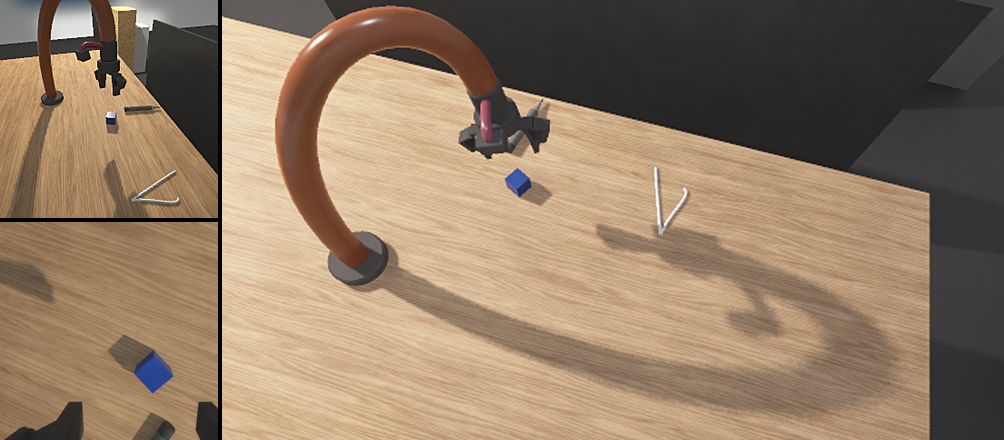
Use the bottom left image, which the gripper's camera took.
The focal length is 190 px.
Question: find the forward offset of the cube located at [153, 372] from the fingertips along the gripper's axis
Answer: Estimated 97 millimeters.

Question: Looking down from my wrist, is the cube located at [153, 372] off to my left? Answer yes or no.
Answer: no

